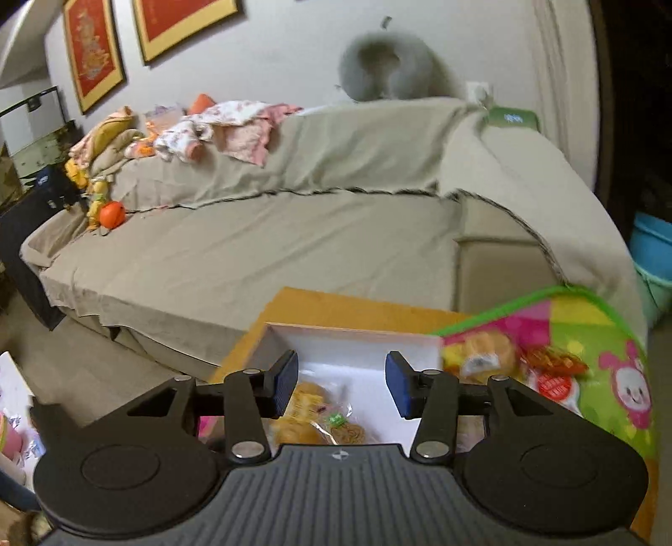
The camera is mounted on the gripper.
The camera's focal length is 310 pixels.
Work out how far pixel column 574, row 267 is from the camera's viewpoint. Measure in cm. Format: JSON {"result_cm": 30.1}
From the camera, how far is pixel column 323, row 512? Measure in cm. Format: JSON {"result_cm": 4.0}
What is the depth value of pixel column 201, row 305? Measure in cm. Format: JSON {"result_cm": 64.4}
Does pixel column 143, row 53 sit beyond the 250cm mark from the camera? Format: JSON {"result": false}
Guess how far pixel column 256, row 288 is from the lens. Measure in cm. Format: JSON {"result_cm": 64.6}
